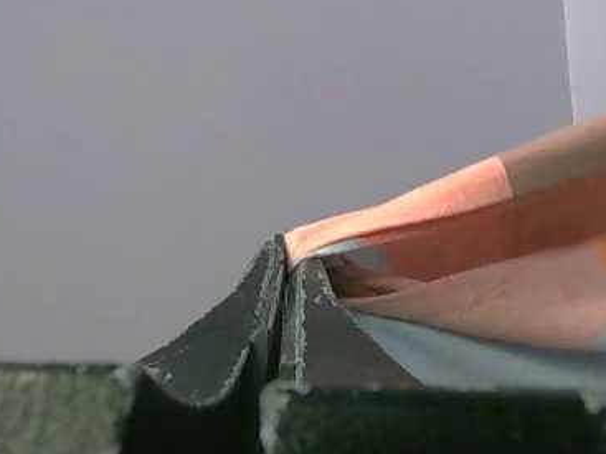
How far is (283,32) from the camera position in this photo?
0.673 m

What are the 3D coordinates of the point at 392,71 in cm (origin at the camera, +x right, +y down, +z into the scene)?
(10.5, -18.4, 75.1)

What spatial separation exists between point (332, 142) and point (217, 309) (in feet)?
2.069

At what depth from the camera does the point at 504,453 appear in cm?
3.1

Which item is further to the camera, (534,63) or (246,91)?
(534,63)

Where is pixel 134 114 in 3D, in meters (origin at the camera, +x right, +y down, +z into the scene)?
(-0.158, -0.106, 0.605)

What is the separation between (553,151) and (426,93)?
64.1 cm

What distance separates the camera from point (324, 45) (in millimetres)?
701

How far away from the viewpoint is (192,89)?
2.070ft

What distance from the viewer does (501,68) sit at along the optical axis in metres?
0.841

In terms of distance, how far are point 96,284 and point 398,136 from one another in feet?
1.255

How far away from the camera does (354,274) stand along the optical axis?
0.152 meters

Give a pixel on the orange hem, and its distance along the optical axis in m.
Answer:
(403,207), 0.153 m

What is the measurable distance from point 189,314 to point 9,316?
16.8 cm

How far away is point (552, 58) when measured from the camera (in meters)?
0.891

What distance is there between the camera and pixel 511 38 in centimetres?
84.2

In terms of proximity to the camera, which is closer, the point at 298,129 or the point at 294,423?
the point at 294,423

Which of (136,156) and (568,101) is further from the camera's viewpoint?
(568,101)
